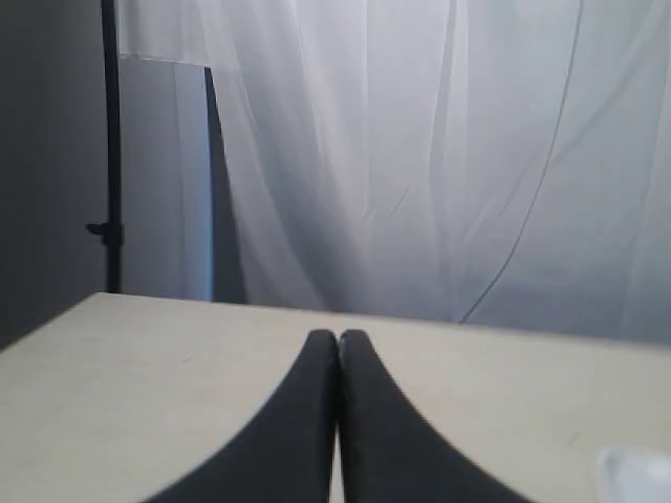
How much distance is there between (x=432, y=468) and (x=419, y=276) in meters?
0.805

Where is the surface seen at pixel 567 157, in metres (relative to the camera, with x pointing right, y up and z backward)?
(0.344, 0.104, -0.766)

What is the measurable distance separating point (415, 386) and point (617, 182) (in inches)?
17.63

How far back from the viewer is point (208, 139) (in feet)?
3.345

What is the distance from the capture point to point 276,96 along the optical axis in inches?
32.87

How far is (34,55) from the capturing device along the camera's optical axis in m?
0.921

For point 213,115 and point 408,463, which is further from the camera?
point 213,115

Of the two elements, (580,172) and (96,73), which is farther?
(96,73)

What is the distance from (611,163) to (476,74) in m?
0.236

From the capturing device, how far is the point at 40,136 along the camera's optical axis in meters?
0.971

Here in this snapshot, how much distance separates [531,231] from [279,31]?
0.494m

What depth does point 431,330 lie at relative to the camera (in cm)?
69.9

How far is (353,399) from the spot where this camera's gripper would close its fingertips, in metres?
0.034

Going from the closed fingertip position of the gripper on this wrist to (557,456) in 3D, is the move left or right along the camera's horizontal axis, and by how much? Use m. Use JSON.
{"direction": "right", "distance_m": 0.205}

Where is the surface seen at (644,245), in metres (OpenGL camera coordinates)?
(0.464, -0.027, -0.780)

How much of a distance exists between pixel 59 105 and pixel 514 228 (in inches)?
32.75

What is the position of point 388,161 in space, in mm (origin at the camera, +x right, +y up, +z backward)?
(86, 105, -817)

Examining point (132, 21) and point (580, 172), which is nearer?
point (580, 172)

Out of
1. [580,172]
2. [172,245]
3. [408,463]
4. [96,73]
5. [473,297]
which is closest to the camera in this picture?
[408,463]

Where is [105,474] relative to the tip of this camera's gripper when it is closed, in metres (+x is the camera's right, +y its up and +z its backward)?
(-0.184, -0.164, -0.296)

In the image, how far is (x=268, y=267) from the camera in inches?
37.53

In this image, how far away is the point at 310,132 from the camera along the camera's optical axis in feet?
2.741

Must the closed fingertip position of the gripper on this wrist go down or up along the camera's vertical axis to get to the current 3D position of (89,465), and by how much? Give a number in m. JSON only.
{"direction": "down", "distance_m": 0.161}

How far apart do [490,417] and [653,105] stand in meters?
0.505

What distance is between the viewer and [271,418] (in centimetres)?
7.9

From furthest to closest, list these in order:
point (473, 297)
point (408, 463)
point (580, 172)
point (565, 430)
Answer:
point (473, 297), point (580, 172), point (565, 430), point (408, 463)

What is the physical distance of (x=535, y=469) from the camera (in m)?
0.463
